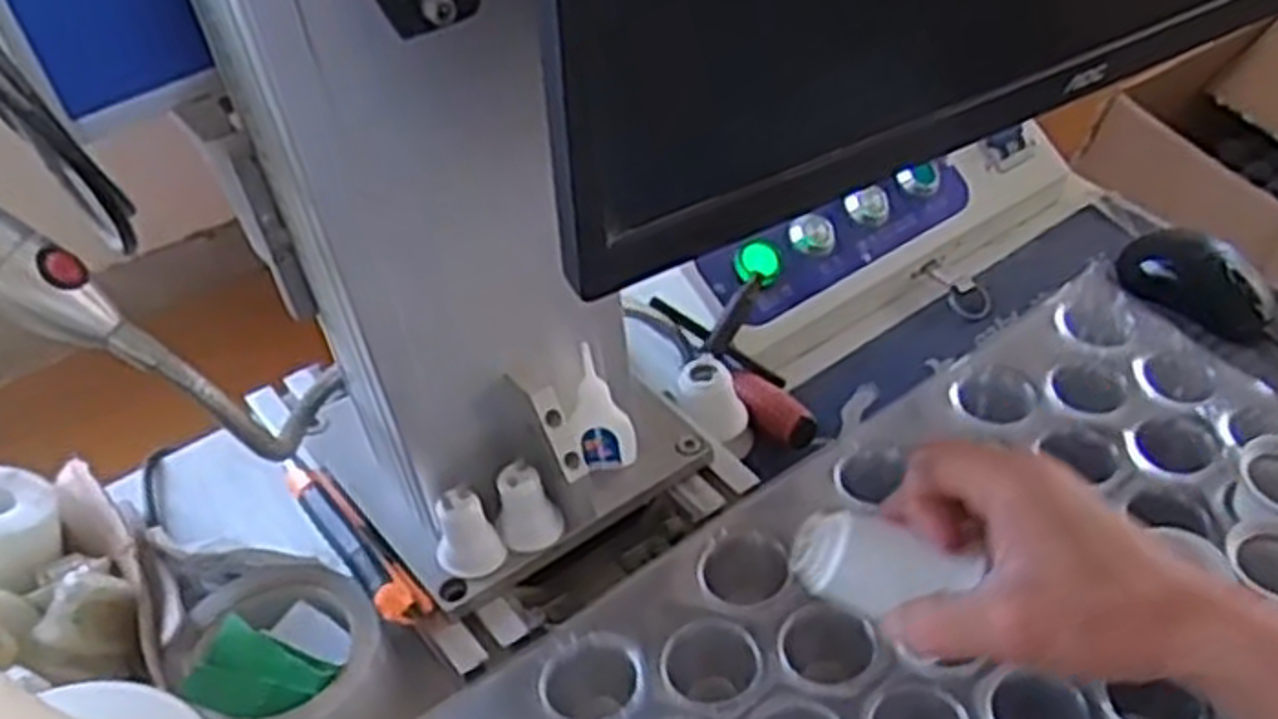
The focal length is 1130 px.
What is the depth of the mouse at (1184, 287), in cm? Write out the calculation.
Edge pixels: (1124, 246), (1272, 321)
True size ≈ 11.3 cm
Size in pixels = √((1272 - 1124)² + (321 - 246)²) = 166 px
Depth = focal length · true size / size in pixels = 1130 · 11.3 / 166 = 76.9 cm
